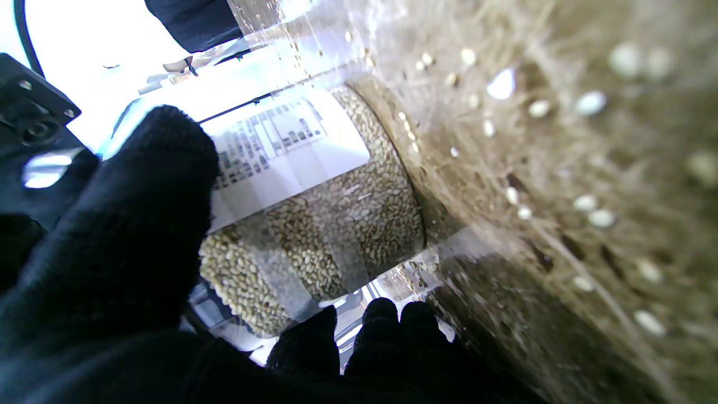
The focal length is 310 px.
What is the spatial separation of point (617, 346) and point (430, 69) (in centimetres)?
6.0

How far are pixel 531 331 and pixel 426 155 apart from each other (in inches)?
2.03

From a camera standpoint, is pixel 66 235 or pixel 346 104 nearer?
pixel 66 235

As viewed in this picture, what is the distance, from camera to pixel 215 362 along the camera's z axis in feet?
0.179

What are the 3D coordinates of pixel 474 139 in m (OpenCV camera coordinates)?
(0.022, -0.013, 0.061)

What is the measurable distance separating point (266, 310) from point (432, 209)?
61mm

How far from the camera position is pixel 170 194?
0.066m

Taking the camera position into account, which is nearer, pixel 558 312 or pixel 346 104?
pixel 558 312

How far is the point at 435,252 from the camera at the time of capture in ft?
0.371

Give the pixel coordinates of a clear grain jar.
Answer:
(336, 225)

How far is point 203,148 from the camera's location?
0.078 metres

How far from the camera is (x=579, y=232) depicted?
0.047 meters

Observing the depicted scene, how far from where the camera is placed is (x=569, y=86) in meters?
0.038

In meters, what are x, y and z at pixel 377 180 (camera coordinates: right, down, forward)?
(0.004, -0.008, 0.094)

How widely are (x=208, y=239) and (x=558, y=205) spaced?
0.082 metres

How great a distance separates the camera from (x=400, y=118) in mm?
89

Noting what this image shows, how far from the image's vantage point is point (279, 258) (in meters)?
0.090

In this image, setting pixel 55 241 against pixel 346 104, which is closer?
pixel 55 241
